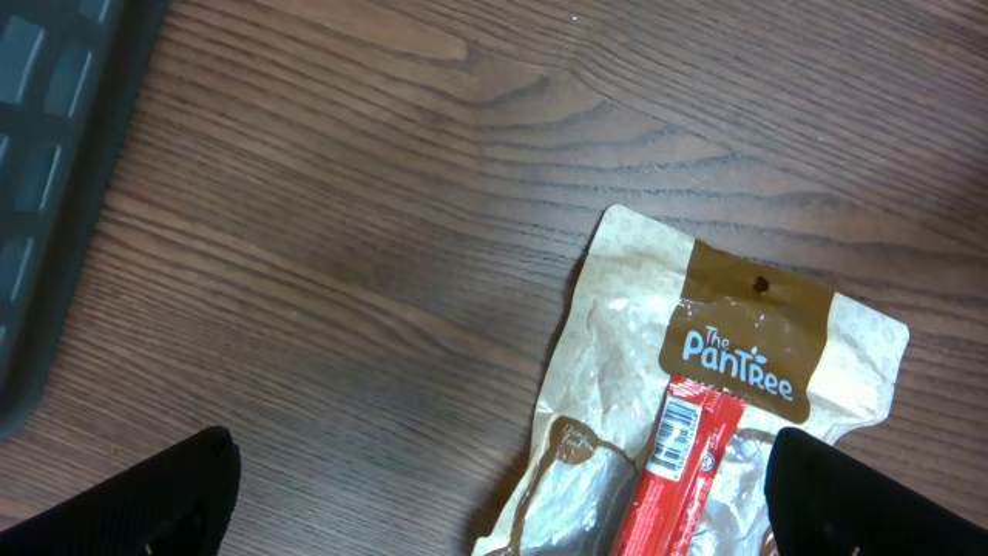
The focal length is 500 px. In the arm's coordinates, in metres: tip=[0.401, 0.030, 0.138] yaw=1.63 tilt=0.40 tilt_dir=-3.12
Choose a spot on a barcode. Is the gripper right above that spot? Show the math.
Barcode: at (681, 414)
Where the gripper would land: (488, 332)
Offset right in the picture ≈ 0.081 m
Offset up in the picture ≈ -0.029 m
Picture right, in the arm's axes = (cos(yaw), sin(yaw)) = (cos(1.63), sin(1.63)) = (-0.059, 0.998)
Picture up, in the arm's axes = (-sin(yaw), cos(yaw)) = (-0.998, -0.059)
Move = offset right * picture right + offset up * picture up = 0.081 * (-0.059, 0.998) + (-0.029) * (-0.998, -0.059) = (0.024, 0.083) m
Goal = tip + move = (0.401, 0.030) + (0.024, 0.083) = (0.425, 0.113) m
Distance to move = sqrt(0.024^2 + 0.083^2) = 0.086 m
Lined up (within 0.02 m)? 0.086 >= 0.02, so no
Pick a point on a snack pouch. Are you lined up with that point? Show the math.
Snack pouch: at (687, 311)
Where the gripper would land: (488, 332)
Offset right in the picture ≈ 0.087 m
Offset up in the picture ≈ 0.013 m
Picture right, in the arm's axes = (cos(yaw), sin(yaw)) = (cos(1.63), sin(1.63)) = (-0.059, 0.998)
Picture up, in the arm's axes = (-sin(yaw), cos(yaw)) = (-0.998, -0.059)
Move = offset right * picture right + offset up * picture up = 0.087 * (-0.059, 0.998) + 0.013 * (-0.998, -0.059) = (-0.018, 0.086) m
Goal = tip + move = (0.401, 0.030) + (-0.018, 0.086) = (0.383, 0.116) m
Distance to move = sqrt((-0.018)^2 + 0.086^2) = 0.088 m
Lined up (within 0.02 m)? 0.088 >= 0.02, so no
